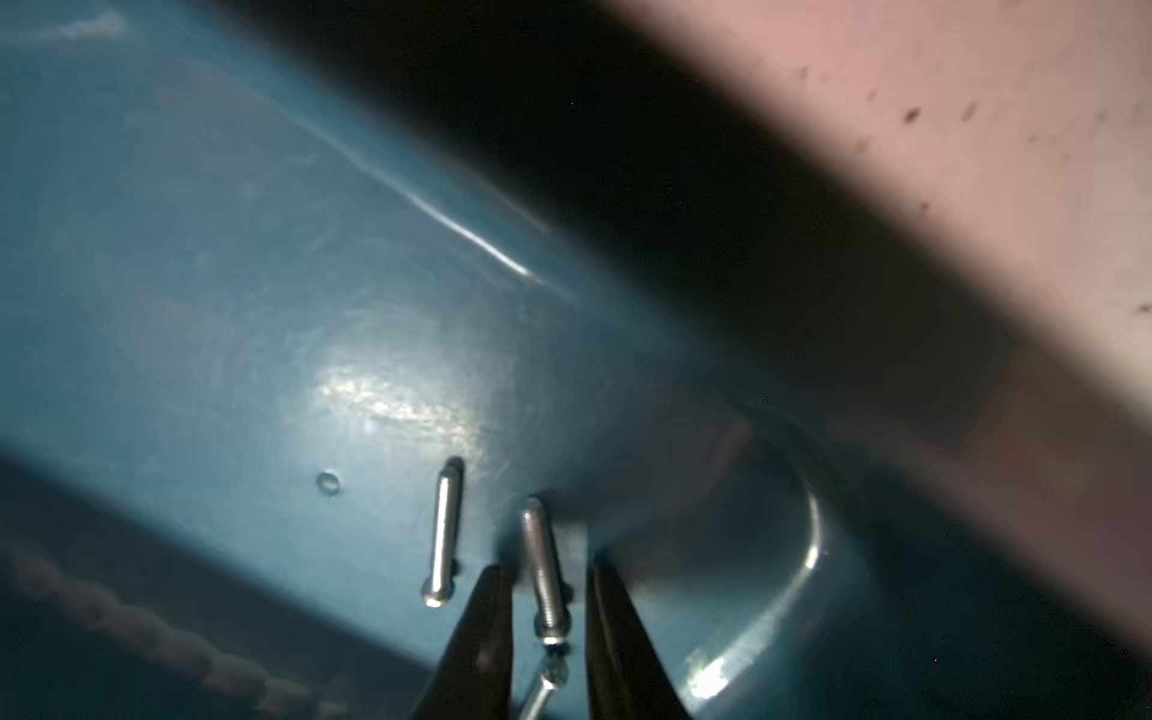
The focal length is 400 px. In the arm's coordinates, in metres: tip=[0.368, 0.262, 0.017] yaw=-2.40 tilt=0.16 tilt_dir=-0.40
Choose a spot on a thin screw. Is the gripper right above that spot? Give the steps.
Thin screw: pixel (554, 621)
Going straight down, the gripper lands at: (565, 587)
Offset right in the image ~ -0.002 m
Offset up in the image ~ -0.009 m
Image right, in the arm's axes = (cos(yaw), sin(yaw)) = (cos(-2.40), sin(-2.40)) = (-0.737, -0.675)
Image up, in the arm's axes = (-sin(yaw), cos(yaw)) = (0.675, -0.737)
Move = offset right * image right + offset up * image up = -0.002 * (-0.737, -0.675) + (-0.009) * (0.675, -0.737) = (-0.005, 0.008) m
Target = tip + move = (0.368, 0.262) + (-0.005, 0.008) = (0.363, 0.270) m
Length of the move = sqrt((-0.005)**2 + 0.008**2) = 0.009 m
Lined up (within 0.02 m)? 0.009 < 0.02, so yes
